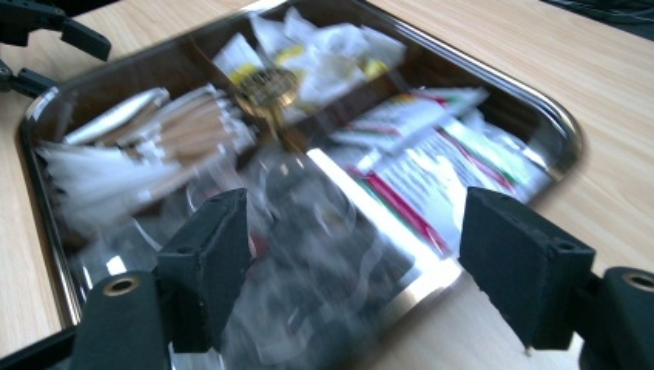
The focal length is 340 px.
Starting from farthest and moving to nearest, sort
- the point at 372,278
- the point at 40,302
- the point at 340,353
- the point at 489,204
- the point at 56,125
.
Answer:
the point at 56,125, the point at 40,302, the point at 372,278, the point at 340,353, the point at 489,204

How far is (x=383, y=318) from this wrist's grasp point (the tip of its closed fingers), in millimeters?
49

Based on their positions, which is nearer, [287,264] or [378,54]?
[287,264]

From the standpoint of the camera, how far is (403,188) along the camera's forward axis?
17.3cm

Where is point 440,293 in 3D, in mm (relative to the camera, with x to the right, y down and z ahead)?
(44, 43, 130)

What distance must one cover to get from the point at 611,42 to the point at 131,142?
422 mm

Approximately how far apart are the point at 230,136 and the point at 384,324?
5.31 inches

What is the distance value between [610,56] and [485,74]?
19.4cm

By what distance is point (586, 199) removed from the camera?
0.219 metres

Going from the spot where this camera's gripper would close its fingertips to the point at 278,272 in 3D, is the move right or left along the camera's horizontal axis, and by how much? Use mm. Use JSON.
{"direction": "left", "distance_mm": 30}

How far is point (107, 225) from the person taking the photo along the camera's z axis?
0.552 feet

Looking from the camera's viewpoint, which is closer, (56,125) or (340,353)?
(340,353)

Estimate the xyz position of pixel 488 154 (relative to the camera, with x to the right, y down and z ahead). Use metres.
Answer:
(0.087, -0.016, 0.179)

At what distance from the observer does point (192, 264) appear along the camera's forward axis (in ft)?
0.213

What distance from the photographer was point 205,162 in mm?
185

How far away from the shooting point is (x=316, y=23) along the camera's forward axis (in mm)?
298

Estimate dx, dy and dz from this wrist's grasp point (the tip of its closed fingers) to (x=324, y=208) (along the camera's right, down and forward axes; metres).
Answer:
(-0.010, 0.005, 0.049)

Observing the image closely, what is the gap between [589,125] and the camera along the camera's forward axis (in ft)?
0.840

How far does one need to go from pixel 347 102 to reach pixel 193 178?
0.354 ft

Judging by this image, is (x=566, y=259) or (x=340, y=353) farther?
(x=340, y=353)

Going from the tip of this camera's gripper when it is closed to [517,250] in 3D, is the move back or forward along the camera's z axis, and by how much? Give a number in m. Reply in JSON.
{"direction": "back", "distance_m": 0.037}

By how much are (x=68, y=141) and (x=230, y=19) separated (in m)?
0.147

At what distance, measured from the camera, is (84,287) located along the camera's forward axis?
0.482ft

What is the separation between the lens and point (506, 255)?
79 mm

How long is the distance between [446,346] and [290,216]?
0.106 meters

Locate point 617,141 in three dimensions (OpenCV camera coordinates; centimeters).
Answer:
(21.5, -3.2, 24.6)

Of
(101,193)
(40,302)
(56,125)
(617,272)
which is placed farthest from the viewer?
(56,125)
